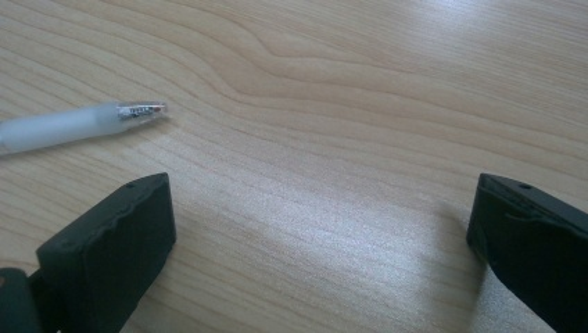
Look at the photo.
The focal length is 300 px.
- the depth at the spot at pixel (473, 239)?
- approximately 3.6in
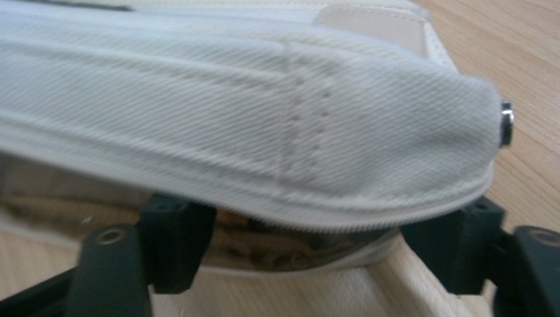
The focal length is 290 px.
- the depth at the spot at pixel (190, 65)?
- approximately 2.4in
